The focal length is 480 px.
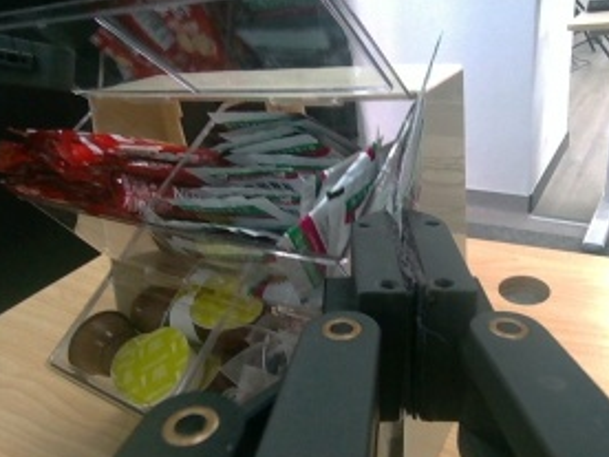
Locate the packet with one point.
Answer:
(418, 146)

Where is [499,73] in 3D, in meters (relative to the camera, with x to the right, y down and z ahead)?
(0.714, -0.565, 1.677)

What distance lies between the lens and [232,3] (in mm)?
202

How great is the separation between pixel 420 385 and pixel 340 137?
7.99 inches

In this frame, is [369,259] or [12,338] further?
[12,338]

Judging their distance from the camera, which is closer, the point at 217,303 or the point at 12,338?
the point at 217,303

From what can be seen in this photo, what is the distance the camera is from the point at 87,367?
1.249ft

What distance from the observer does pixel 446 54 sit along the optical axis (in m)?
1.739

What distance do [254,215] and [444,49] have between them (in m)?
1.720

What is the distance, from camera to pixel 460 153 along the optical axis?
0.912ft

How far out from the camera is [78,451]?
399 millimetres

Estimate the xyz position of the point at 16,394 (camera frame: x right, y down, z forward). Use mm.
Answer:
(-265, 153, 474)

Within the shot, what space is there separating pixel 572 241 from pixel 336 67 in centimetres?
168.5

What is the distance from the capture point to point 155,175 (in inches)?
10.94

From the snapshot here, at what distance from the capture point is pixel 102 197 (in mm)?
277

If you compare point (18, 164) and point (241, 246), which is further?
point (18, 164)

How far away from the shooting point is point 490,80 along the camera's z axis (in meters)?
1.703

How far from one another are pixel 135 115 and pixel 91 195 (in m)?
0.140
